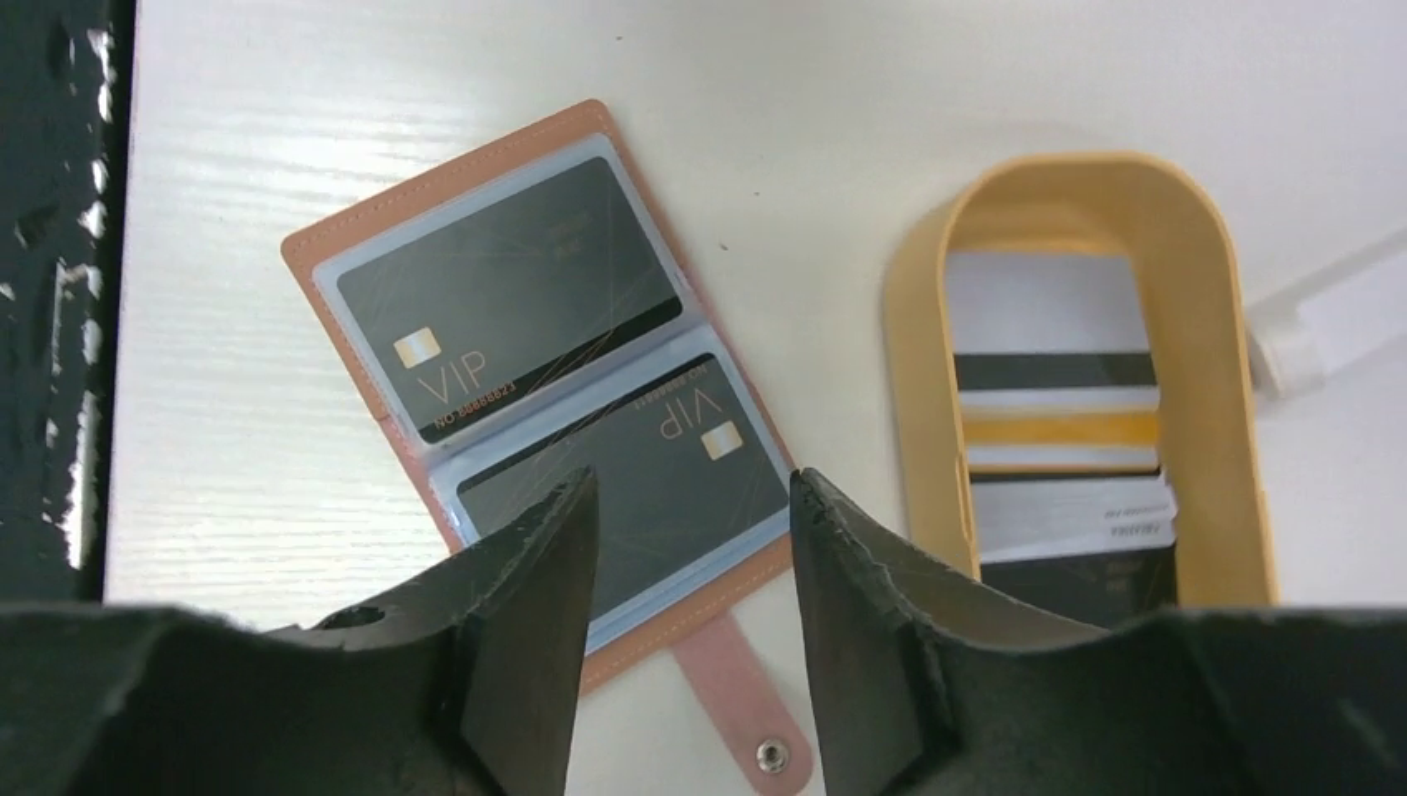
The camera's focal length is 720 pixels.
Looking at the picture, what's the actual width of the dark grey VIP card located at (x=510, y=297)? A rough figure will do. roughly 2 inches
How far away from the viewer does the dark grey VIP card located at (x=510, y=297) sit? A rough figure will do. That's 8 inches.
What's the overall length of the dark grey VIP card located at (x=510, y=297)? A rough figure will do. I'd put the dark grey VIP card located at (x=510, y=297) at 3 inches.
